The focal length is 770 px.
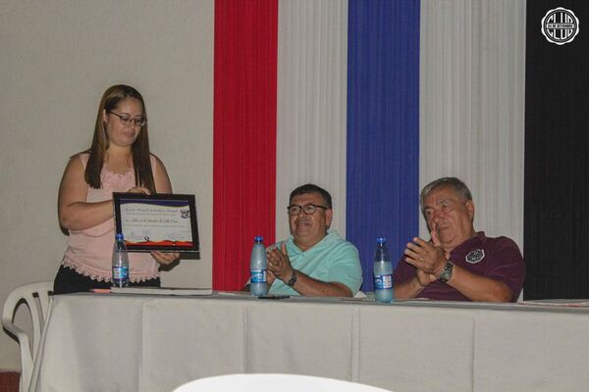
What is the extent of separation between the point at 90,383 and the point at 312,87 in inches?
99.6

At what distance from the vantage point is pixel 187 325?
2.64 meters

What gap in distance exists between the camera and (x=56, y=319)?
275 cm

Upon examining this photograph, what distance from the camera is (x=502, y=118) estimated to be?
444 centimetres

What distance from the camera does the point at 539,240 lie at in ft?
14.3

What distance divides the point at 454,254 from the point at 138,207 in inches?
53.6

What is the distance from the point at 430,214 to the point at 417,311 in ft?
3.32

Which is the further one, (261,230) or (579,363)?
(261,230)

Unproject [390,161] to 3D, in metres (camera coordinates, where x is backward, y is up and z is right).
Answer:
(-4.55, 0.21, 0.56)

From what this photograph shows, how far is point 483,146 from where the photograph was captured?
4.46 meters

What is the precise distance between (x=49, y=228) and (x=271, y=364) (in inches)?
114

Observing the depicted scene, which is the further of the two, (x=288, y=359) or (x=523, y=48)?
(x=523, y=48)

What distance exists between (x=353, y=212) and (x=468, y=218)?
1.32 m

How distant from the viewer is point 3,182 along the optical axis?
505cm

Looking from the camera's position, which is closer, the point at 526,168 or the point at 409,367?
the point at 409,367

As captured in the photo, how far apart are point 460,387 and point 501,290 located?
75 cm

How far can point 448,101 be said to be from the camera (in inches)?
177

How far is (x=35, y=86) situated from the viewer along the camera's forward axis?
5027 millimetres

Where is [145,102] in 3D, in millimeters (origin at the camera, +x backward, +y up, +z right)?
(-4914, 598, -948)

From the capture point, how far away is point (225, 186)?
4.79m

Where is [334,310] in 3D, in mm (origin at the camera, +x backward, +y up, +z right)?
(-2504, -371, 129)
